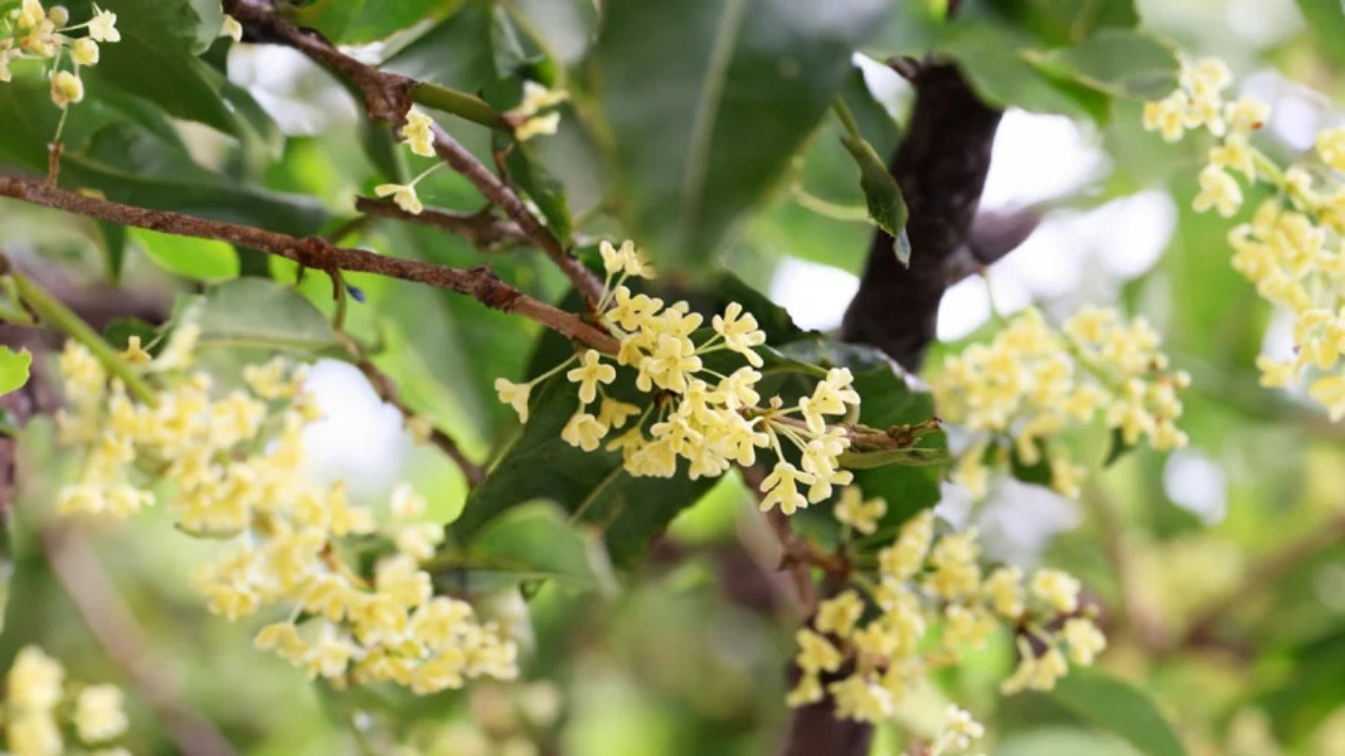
(1) In the actual world, the thin twig at (450,221) is how far from the brown branch at (934,214)?
[A] 14.3 centimetres [B] 7.4 centimetres
Solution: [B] 7.4 centimetres
(2) From the flower stem at (81,335), how far is the glossy green leaf at (538,549)?
[A] 1.6 centimetres [B] 17.2 centimetres [C] 3.6 centimetres [D] 7.8 centimetres
Solution: [D] 7.8 centimetres
(3) How about the pale yellow blossom bunch at (272,522), does it exceed 7 centimetres across?
[A] No [B] Yes
Solution: [A] No
(4) What distance separates the thin twig at (450,221) from the camera?
[A] 13.9 centimetres [B] 65.5 centimetres [C] 6.4 centimetres [D] 30.2 centimetres
Solution: [D] 30.2 centimetres
(5) What width must the gripper clear to close on the flower stem at (81,335)?
Solution: 0.3 centimetres
(6) Determine the physical width of the thin twig at (450,221).
Solution: 0.3 centimetres
